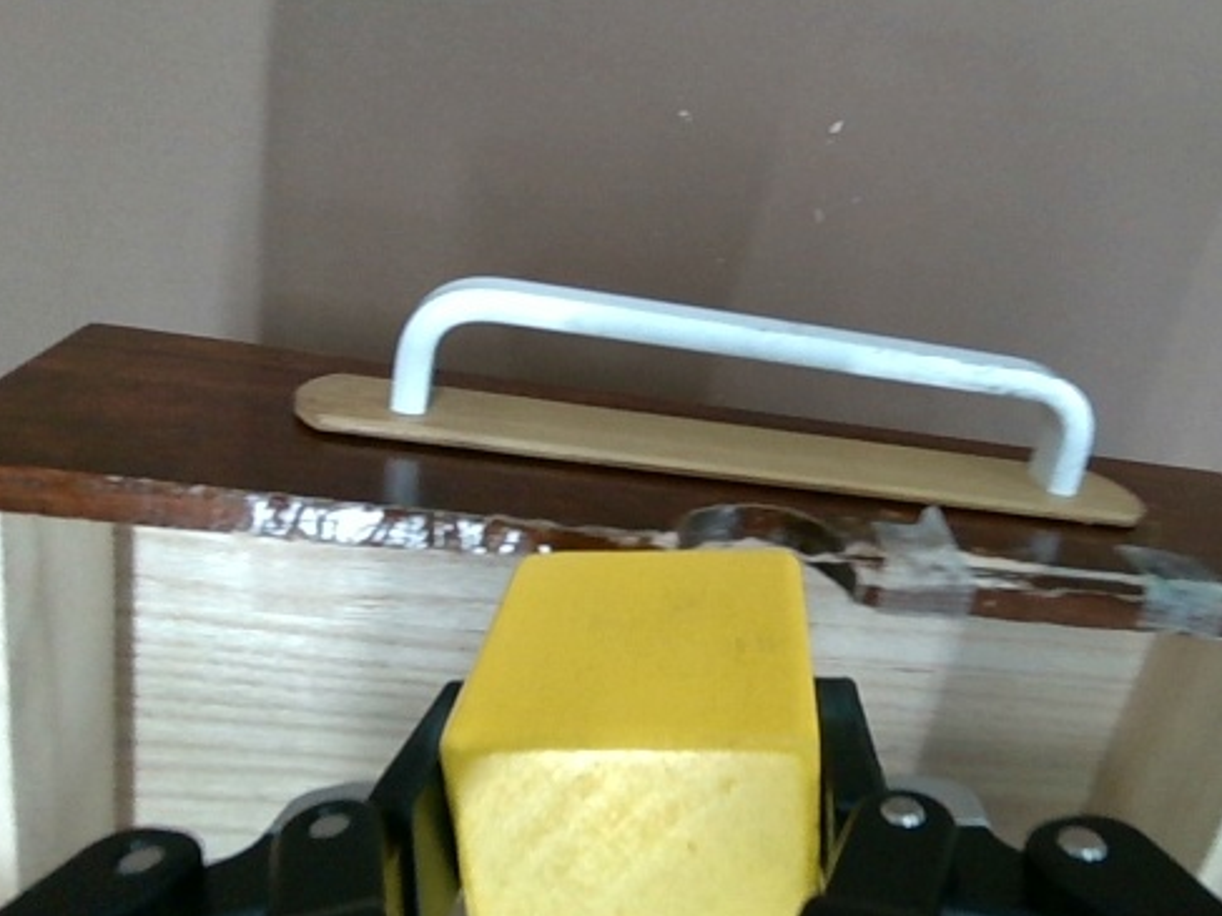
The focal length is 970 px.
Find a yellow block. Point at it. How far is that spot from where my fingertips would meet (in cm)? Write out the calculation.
Where the fingertips would meet: pixel (647, 724), depth ≈ 16.4 cm
Yellow block: pixel (631, 741), depth ≈ 11.8 cm
Ahead = object depth − fingertip depth = 11.8 − 16.4 = -4.6 cm
Right of the fingertips ≈ 0.1 cm
Down from the fingertips ≈ -1.5 cm
Total distance = √(ahead² + right² + down²) = √((-4.6)² + 0.1² + (-1.5)²) = 4.8 cm
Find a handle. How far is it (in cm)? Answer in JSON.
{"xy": [467, 302], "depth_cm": 20.0}
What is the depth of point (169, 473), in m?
0.176
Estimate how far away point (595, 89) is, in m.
0.324
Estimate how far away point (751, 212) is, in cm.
34.7
